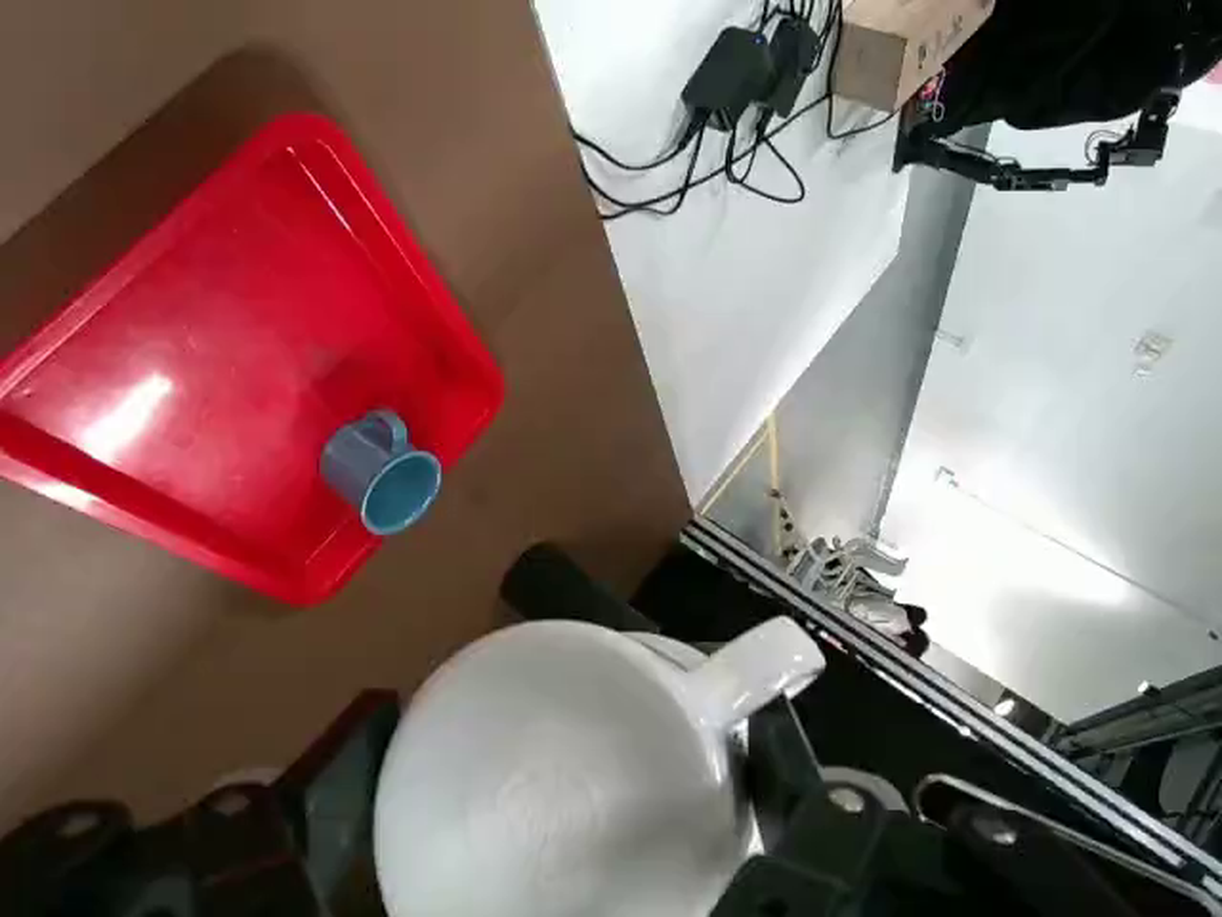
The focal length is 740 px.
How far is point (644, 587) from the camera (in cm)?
131.0
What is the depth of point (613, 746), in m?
0.125
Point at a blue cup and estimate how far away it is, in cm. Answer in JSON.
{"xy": [388, 478], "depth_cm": 58.0}
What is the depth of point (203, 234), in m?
0.430
